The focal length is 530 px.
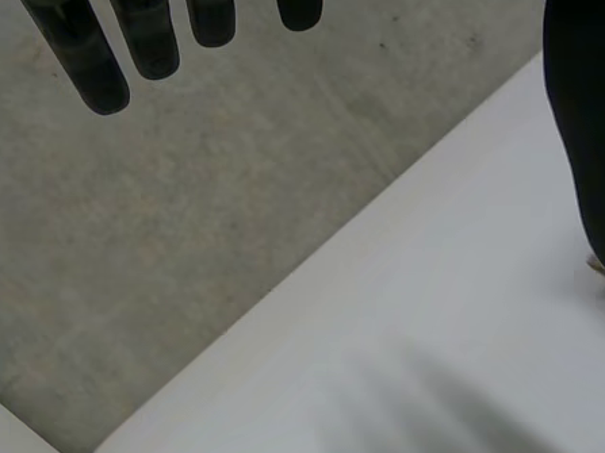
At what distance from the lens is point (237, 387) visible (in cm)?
53.1

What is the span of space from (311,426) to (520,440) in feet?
0.55

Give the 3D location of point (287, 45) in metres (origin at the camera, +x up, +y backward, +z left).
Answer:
(0.233, -0.683, 0.019)

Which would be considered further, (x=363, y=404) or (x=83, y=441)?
(x=83, y=441)

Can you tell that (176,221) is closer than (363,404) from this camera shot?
No

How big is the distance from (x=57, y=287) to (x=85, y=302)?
0.04 m

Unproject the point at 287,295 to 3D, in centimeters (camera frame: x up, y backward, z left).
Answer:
(-8.5, -65.5, 1.8)

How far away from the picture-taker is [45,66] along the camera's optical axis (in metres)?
0.62

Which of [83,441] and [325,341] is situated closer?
[325,341]

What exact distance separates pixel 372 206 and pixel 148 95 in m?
0.32

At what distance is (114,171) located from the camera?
657mm

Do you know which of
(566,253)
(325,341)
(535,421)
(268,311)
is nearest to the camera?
(535,421)

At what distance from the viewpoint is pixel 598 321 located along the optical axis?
281 mm

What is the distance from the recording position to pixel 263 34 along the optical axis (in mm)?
674

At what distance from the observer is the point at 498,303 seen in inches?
13.79

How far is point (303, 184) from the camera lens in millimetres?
712

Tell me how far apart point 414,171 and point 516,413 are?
1.540 feet

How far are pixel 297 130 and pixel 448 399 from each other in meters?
0.46

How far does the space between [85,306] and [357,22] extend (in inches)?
19.94

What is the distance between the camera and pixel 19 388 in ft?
2.19

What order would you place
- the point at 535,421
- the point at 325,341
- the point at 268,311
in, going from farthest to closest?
1. the point at 268,311
2. the point at 325,341
3. the point at 535,421

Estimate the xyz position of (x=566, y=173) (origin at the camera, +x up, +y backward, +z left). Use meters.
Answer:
(0.043, -0.422, -0.213)

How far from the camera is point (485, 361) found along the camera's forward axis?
1.036ft
